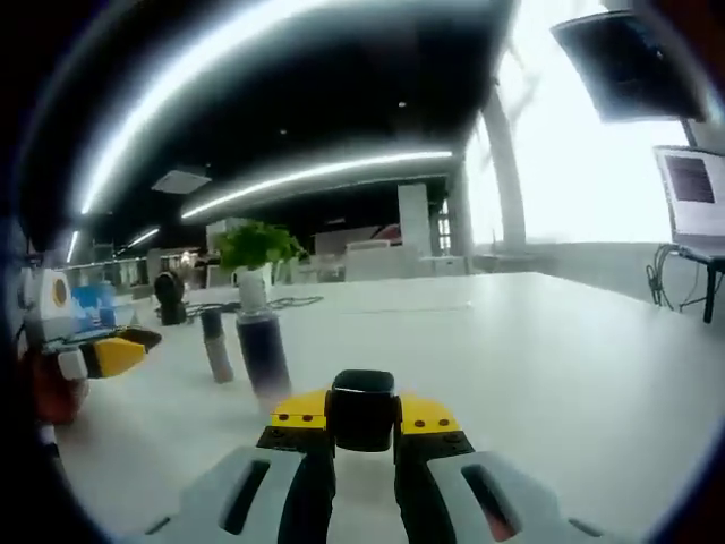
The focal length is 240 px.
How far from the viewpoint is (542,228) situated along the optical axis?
1.500 meters

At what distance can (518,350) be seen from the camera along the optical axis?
25.4cm

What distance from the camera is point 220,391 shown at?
7.76 inches

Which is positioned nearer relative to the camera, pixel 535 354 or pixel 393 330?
pixel 535 354

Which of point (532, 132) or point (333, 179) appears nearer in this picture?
point (532, 132)

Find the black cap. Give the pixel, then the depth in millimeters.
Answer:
(363, 408), 91 millimeters

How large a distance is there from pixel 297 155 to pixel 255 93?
5.227 feet

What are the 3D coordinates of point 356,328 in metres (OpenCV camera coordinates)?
(-0.033, 0.089, 0.432)

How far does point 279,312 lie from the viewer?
578 millimetres

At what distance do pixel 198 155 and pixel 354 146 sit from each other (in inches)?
94.35

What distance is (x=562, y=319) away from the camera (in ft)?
1.083

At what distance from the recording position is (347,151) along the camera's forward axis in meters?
3.424

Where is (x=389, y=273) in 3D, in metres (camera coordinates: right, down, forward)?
(0.090, -0.034, 1.441)

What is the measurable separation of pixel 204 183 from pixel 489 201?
171.46 inches

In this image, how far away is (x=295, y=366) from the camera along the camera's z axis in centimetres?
27.4

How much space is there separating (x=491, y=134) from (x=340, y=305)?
110.34 inches

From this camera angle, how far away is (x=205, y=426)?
0.443 feet

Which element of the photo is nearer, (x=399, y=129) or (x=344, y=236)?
(x=399, y=129)
